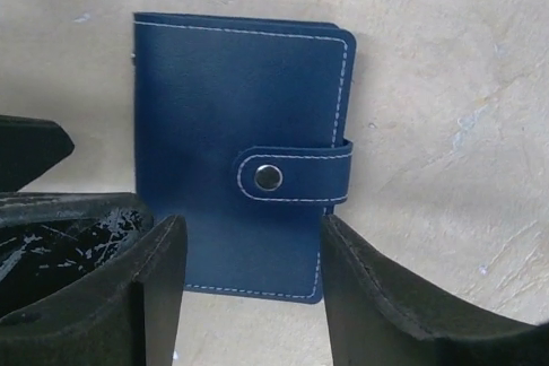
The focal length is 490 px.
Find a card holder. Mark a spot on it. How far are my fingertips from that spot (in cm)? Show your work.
Where the fingertips would meet: pixel (252, 225), depth: about 15.0 cm
Card holder: pixel (243, 79), depth: about 16.8 cm
Ahead = object depth - fingertip depth = 16.8 - 15.0 = 1.8 cm
Right of the fingertips: about -0.3 cm
Down from the fingertips: about -4.8 cm
Total distance = sqrt(ahead^2 + right^2 + down^2) = sqrt(1.8^2 + (-0.3)^2 + (-4.8)^2) = 5.1 cm
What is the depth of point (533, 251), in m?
0.202
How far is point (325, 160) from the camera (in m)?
0.172
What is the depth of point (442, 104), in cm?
18.6
